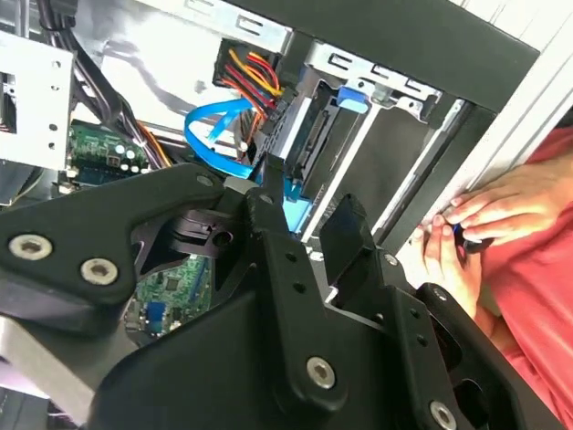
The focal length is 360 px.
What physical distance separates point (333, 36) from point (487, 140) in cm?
36.9

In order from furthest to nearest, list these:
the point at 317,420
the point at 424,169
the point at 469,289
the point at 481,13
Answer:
the point at 469,289, the point at 424,169, the point at 481,13, the point at 317,420

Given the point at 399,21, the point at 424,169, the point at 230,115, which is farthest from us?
the point at 230,115

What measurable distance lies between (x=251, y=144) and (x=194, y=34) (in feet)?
0.364

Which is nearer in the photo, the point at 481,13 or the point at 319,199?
the point at 481,13

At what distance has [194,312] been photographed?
481mm

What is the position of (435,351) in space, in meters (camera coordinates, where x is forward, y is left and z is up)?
(0.086, -0.036, -0.032)

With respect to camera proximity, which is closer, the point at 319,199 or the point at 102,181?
the point at 319,199

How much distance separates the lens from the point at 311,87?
209 mm

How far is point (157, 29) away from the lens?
297 mm

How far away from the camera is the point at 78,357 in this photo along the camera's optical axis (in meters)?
0.062

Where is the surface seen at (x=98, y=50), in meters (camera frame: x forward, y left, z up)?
(0.245, 0.129, 0.113)

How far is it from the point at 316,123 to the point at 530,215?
0.370m

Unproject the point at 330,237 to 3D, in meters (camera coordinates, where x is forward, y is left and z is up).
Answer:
(0.153, -0.019, -0.010)

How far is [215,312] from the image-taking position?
3.02 inches

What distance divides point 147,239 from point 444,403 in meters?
0.080

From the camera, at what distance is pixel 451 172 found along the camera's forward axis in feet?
0.751

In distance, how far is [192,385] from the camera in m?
0.060

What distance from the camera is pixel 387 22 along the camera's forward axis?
0.165m

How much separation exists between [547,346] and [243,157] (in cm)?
60.9

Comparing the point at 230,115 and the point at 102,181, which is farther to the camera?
the point at 102,181

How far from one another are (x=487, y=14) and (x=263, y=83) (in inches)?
4.95

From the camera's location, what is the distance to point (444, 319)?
0.112m
